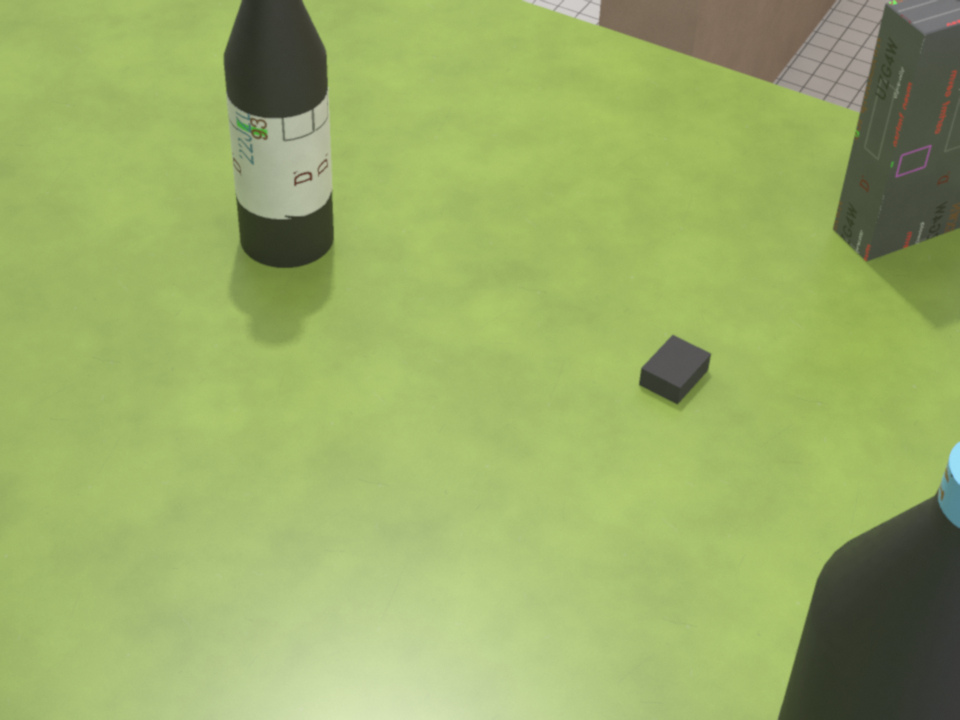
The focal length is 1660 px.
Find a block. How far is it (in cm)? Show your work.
Pixel: (674, 369)
Opposite edges: (651, 357), (698, 381)
Size in the image = √((698 - 651)² + (381 - 357)²) = 53 px
Actual size ≈ 3.1 cm
Depth = focal length · actual size / size in the image = 1660 · 3.1 / 53 = 97.1 cm
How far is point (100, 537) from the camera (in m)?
0.882
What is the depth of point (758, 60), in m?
2.148
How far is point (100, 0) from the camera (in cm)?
125.0
